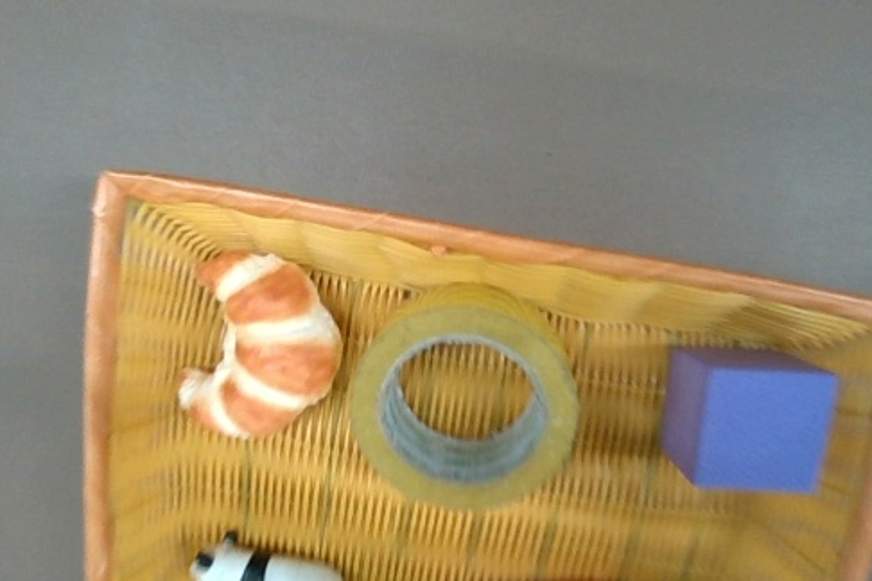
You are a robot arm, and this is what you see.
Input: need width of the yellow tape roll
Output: 111 millimeters
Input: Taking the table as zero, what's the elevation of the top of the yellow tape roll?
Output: 67 millimeters
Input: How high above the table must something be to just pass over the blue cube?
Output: 73 millimeters
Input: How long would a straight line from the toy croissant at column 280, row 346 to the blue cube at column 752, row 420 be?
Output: 231 millimeters
